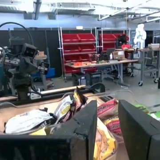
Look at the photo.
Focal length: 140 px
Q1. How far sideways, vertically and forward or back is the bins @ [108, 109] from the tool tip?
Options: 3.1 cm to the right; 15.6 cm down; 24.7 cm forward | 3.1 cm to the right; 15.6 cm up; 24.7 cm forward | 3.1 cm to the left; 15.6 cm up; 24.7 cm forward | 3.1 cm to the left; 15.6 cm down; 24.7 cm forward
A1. 3.1 cm to the right; 15.6 cm down; 24.7 cm forward

